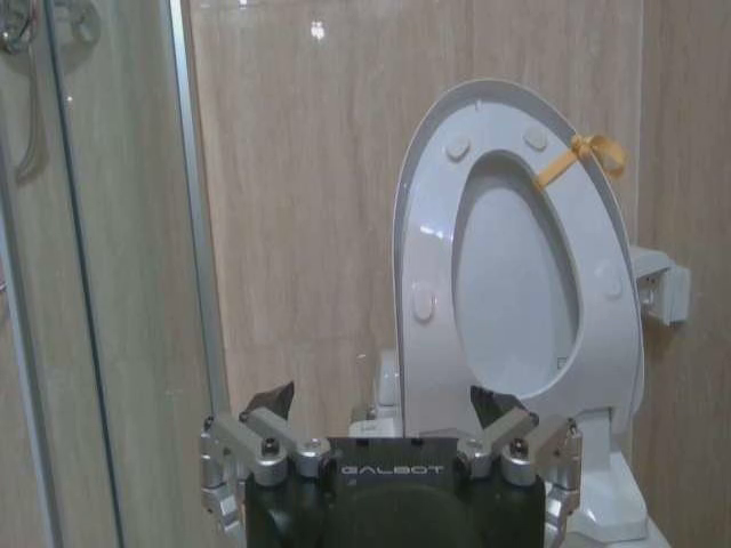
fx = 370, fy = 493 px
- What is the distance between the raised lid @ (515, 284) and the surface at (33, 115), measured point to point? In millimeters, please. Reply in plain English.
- I'd say 1101 millimetres.
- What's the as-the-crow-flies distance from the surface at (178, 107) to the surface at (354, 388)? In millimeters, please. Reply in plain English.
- Around 632 millimetres, point to point.
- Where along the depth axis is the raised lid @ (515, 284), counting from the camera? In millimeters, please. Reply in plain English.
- About 633 millimetres from the camera.
